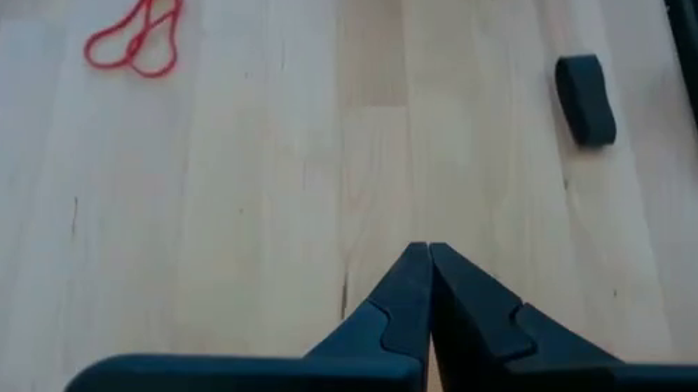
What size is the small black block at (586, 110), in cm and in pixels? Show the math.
Actual size ≈ 5.9 cm
Opposite edges: (573, 56), (596, 146)
Apparent size = √((596 − 573)² + (146 − 56)²) = 93 px
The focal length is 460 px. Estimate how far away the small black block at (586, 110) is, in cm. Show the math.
Distance = focal length × actual size ÷ apparent size = 460 × 5.9 ÷ 93 = 29.2 cm
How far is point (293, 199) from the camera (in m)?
0.279
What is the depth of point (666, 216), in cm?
27.6
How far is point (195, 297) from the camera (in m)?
0.261
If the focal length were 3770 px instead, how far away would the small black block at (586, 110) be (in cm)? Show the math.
Distance = focal length × actual size ÷ apparent size = 3770 × 5.9 ÷ 93 = 239.2 cm
